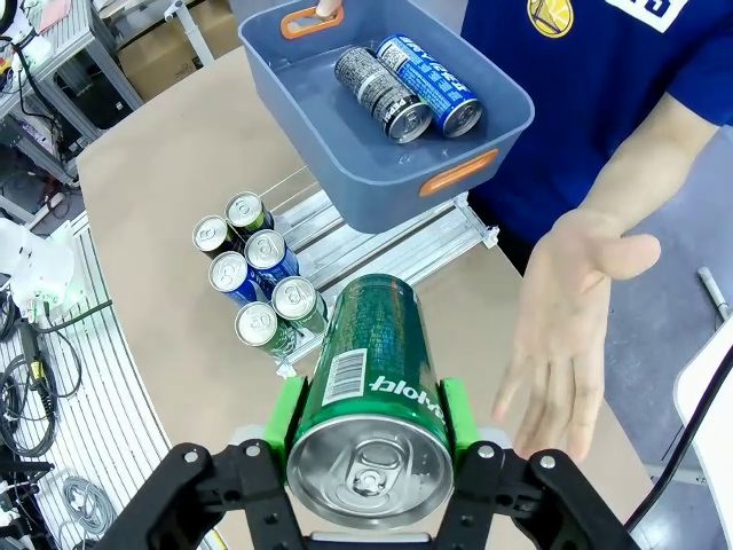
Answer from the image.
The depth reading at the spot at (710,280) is 1392 mm.
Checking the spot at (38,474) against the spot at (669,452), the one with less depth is the spot at (38,474).
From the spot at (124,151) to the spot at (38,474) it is 753 mm.
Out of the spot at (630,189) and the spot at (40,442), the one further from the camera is the spot at (40,442).
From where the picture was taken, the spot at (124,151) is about 737 mm away.
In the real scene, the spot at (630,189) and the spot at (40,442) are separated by 1158 mm, point to point.
